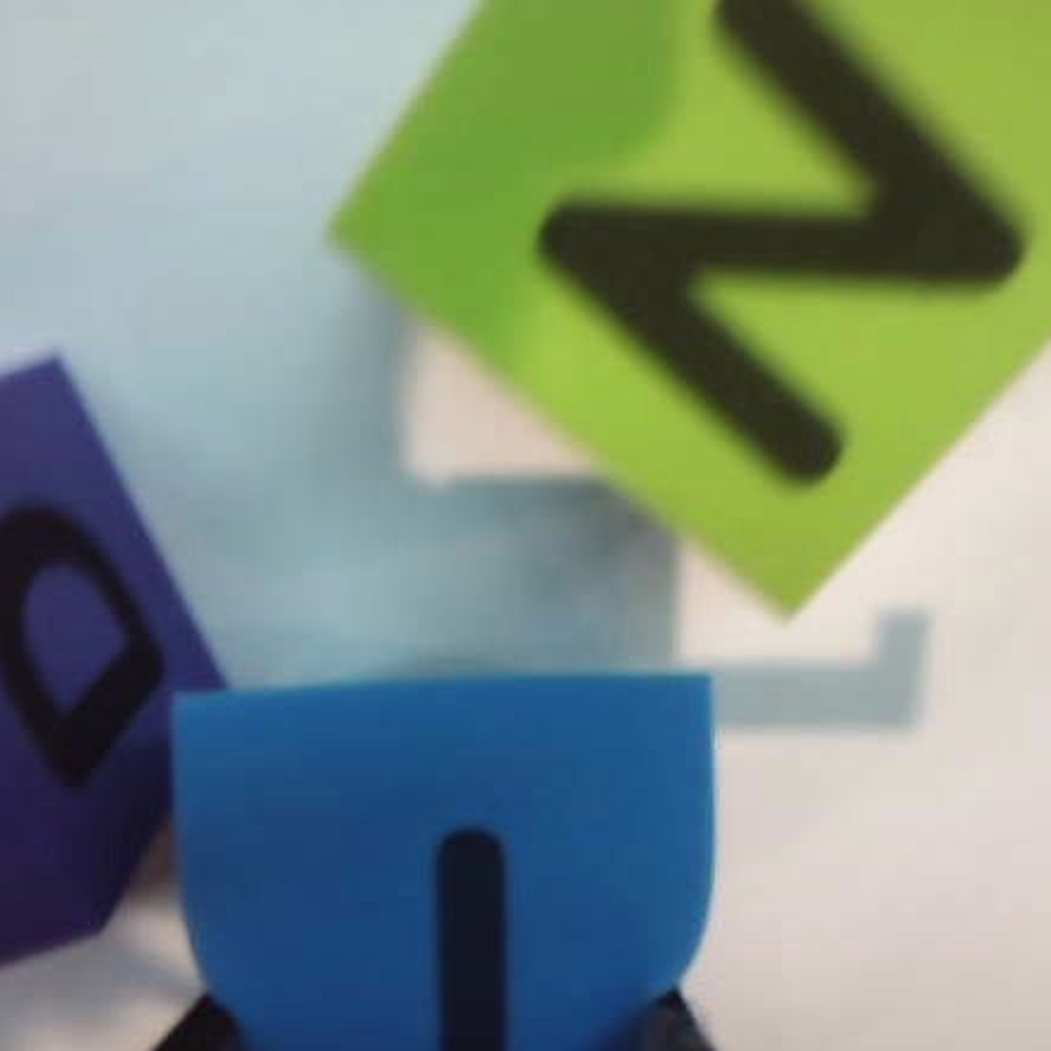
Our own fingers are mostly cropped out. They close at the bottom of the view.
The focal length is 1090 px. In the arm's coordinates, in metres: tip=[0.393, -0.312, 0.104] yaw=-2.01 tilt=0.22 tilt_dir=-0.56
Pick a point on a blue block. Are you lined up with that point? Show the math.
Blue block: pixel (445, 877)
Where the gripper would land: (449, 992)
Error right in the image ≈ 0.000 m
Error up in the image ≈ 0.009 m
Image right, in the arm's axes = (cos(yaw), sin(yaw)) = (cos(-2.01), sin(-2.01)) = (-0.425, -0.905)
Image up, in the arm's axes = (-sin(yaw), cos(yaw)) = (0.905, -0.425)
Move = error right × image right + error up × image up = 0.000 × (-0.425, -0.905) + 0.009 × (0.905, -0.425) = (0.008, -0.004) m
New position = tip + move = (0.393, -0.312) + (0.008, -0.004) = (0.401, -0.316) m
Length of the move = √(0.008² + (-0.004)²) = 0.009 m
Lined up (within 0.02 m)? 0.009 < 0.02, so yes
